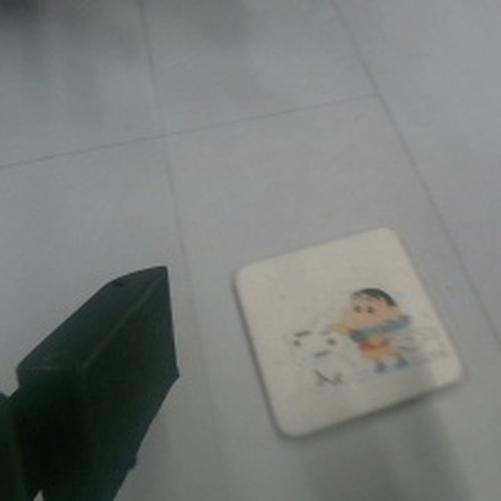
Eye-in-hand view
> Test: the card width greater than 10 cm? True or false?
false
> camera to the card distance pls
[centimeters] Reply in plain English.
The card sits 14.6 cm from the camera.
